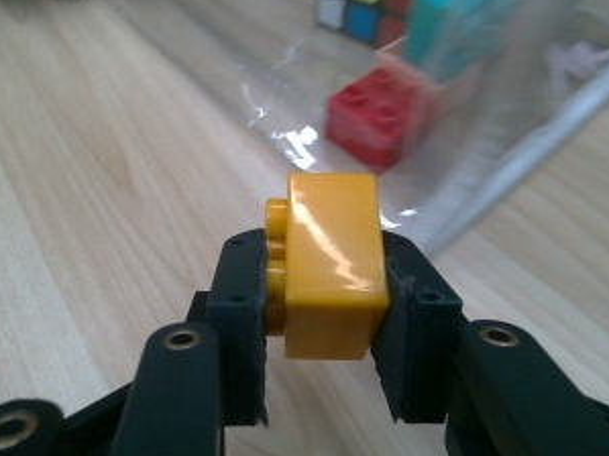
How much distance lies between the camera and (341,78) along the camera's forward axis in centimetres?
21.1

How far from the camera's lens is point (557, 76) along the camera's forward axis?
0.705 ft

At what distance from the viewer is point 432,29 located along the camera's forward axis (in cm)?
16.4

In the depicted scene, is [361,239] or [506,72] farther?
[506,72]

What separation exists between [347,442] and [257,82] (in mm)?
158

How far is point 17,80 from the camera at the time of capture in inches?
8.14

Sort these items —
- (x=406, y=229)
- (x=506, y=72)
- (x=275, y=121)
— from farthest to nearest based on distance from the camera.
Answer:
(x=506, y=72)
(x=275, y=121)
(x=406, y=229)

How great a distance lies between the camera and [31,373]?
131 mm

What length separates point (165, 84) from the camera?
0.207 meters

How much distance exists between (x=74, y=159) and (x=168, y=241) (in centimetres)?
6.1

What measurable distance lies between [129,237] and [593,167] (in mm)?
184

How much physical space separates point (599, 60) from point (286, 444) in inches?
8.94

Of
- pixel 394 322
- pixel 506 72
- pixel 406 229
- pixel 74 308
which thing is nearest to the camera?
pixel 394 322

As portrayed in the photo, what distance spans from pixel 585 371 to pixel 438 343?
93mm

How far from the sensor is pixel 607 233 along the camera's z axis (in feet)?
0.546

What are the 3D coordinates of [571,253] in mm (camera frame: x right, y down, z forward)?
(94, 9, 161)

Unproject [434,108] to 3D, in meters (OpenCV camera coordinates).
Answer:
(0.053, -0.048, 0.184)

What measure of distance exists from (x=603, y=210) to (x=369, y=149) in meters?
0.090

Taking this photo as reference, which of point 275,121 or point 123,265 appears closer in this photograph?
point 123,265

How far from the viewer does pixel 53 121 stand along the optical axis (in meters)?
0.192

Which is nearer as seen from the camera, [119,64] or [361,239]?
[361,239]

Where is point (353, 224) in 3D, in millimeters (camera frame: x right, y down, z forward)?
(10, -1, 92)

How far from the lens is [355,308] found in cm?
8.3
